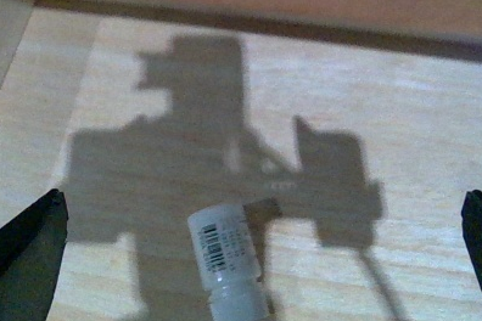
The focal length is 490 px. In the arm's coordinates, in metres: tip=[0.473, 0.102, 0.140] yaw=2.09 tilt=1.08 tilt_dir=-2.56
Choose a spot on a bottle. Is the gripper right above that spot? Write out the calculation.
Bottle: at (227, 265)
Spot straight below the gripper: (267, 313)
Gap right in the image ~ -0.019 m
Gap up in the image ~ 0.020 m
Image right, in the arm's axes = (cos(yaw), sin(yaw)) = (cos(2.09), sin(2.09)) = (-0.496, 0.868)
Image up, in the arm's axes = (-sin(yaw), cos(yaw)) = (-0.868, -0.496)
Move = gap right * image right + gap up * image up = -0.019 * (-0.496, 0.868) + 0.020 * (-0.868, -0.496) = (-0.008, -0.026) m
Target = tip + move = (0.473, 0.102) + (-0.008, -0.026) = (0.465, 0.076) m
Length of the move = sqrt((-0.008)**2 + (-0.026)**2) = 0.027 m
Lined up (within 0.02 m)? 0.027 >= 0.02, so no
